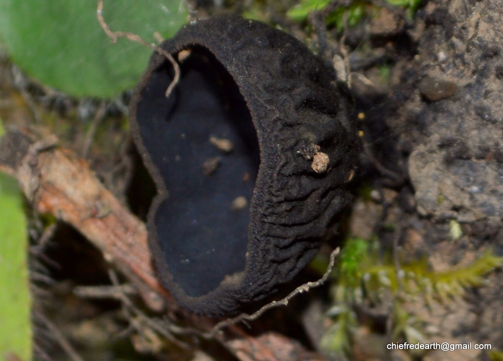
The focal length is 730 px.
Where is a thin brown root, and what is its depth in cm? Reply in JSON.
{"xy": [273, 303], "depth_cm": 8.3}
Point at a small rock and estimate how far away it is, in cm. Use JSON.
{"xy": [436, 88], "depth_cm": 8.6}
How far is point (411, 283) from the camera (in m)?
0.098
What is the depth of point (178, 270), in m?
0.090
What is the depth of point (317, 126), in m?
0.079
